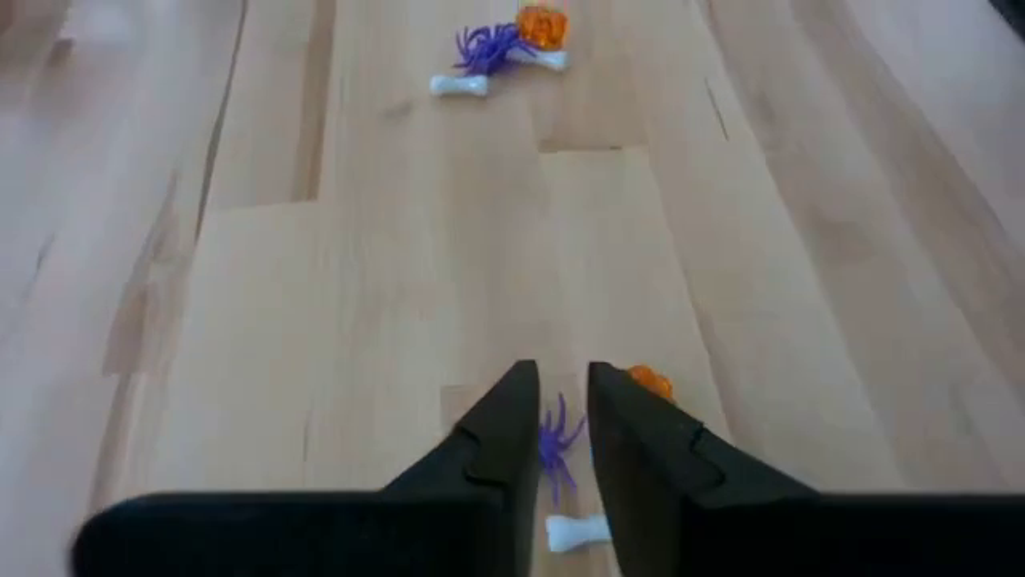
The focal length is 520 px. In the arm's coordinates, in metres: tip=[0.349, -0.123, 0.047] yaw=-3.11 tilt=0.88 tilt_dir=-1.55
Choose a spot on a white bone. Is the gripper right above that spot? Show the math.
White bone: pixel (575, 534)
Spot straight below the gripper: (549, 446)
Gap right in the picture: about 0.006 m
Gap up in the picture: about -0.024 m
Picture right, in the arm's axes = (cos(yaw), sin(yaw)) = (cos(-3.11), sin(-3.11)) = (-1.000, -0.032)
Picture up, in the arm's axes = (-sin(yaw), cos(yaw)) = (0.032, -1.000)
Move = gap right * picture right + gap up * picture up = 0.006 * (-1.000, -0.032) + (-0.024) * (0.032, -1.000) = (-0.007, 0.024) m
Target = tip + move = (0.349, -0.123) + (-0.007, 0.024) = (0.342, -0.099) m
Distance to move = sqrt((-0.007)^2 + 0.024^2) = 0.025 m
Lined up (within 0.02 m)? 0.025 >= 0.02, so no
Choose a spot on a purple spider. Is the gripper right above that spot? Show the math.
Purple spider: pixel (559, 441)
Spot straight below the gripper: (549, 446)
Gap right in the picture: about 0.003 m
Gap up in the picture: about 0.002 m
Picture right, in the arm's axes = (cos(yaw), sin(yaw)) = (cos(-3.11), sin(-3.11)) = (-1.000, -0.032)
Picture up, in the arm's axes = (-sin(yaw), cos(yaw)) = (0.032, -1.000)
Move = gap right * picture right + gap up * picture up = 0.003 * (-1.000, -0.032) + 0.002 * (0.032, -1.000) = (-0.003, -0.002) m
Target = tip + move = (0.349, -0.123) + (-0.003, -0.002) = (0.346, -0.125) m
Distance to move = sqrt((-0.003)^2 + (-0.002)^2) = 0.004 m
Lined up (within 0.02 m)? 0.004 < 0.02, so yes
